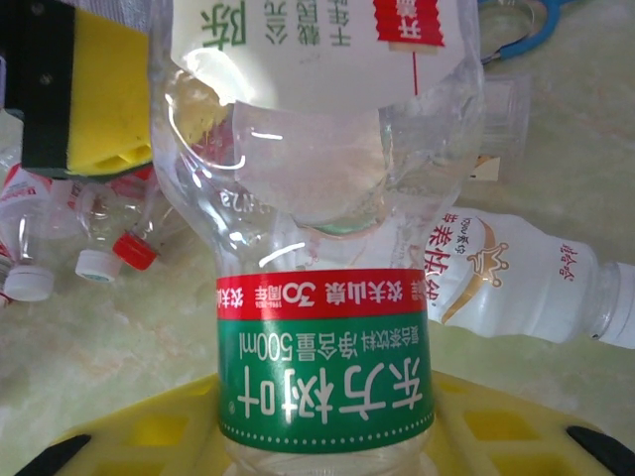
Prompt: Which is farther from the spot the photo was taken from, the white milky bottle located at (x=526, y=288) or the green-labelled bottle located at (x=327, y=387)?
Response: Of the white milky bottle located at (x=526, y=288) and the green-labelled bottle located at (x=327, y=387), the camera is farther from the white milky bottle.

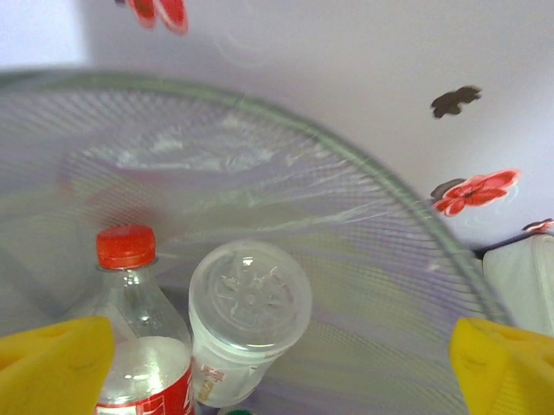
Prompt: Which is farther from the spot the photo was taken from, the spot at pixel (x=132, y=400) or the spot at pixel (x=78, y=328)?
Response: Of the spot at pixel (x=132, y=400) and the spot at pixel (x=78, y=328), the camera is farther from the spot at pixel (x=132, y=400).

